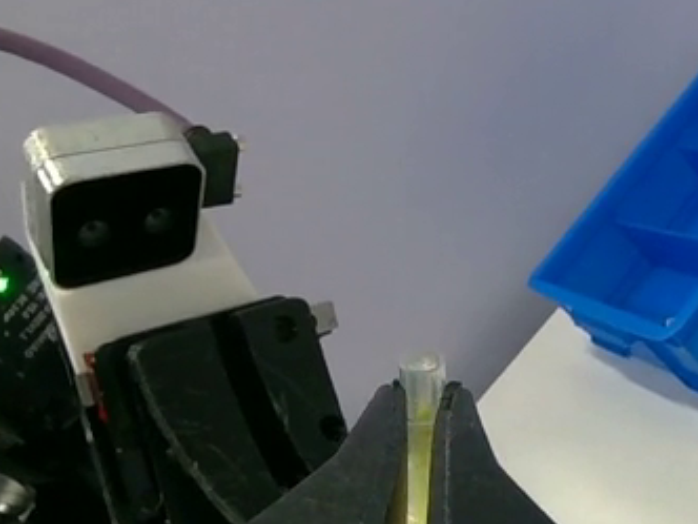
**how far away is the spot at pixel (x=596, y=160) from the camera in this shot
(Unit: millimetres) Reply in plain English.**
From where the picture was taken, the spot at pixel (x=596, y=160) is about 797 mm away.

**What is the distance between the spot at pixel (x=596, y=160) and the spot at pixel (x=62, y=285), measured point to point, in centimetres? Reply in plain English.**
As the crow flies, the spot at pixel (x=596, y=160) to the spot at pixel (x=62, y=285) is 65.3 cm.

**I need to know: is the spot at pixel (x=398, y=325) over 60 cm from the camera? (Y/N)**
Y.

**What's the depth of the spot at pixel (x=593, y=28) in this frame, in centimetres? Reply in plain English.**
The z-distance from the camera to the spot at pixel (x=593, y=28) is 77.6 cm.

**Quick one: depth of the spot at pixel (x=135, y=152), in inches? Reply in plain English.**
The z-distance from the camera to the spot at pixel (x=135, y=152) is 9.0 in.

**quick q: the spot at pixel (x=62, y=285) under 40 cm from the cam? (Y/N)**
Y.

